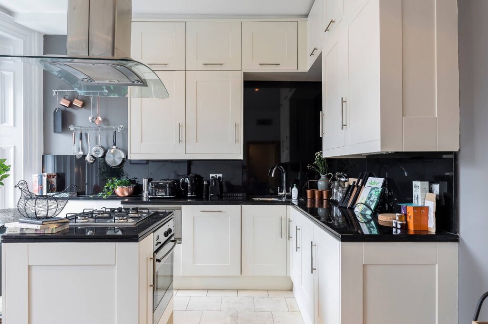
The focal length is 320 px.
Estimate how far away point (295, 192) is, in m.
3.42
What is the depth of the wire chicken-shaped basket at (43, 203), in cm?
165.1
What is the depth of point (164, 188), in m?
3.38
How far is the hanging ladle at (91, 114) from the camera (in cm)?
365.8
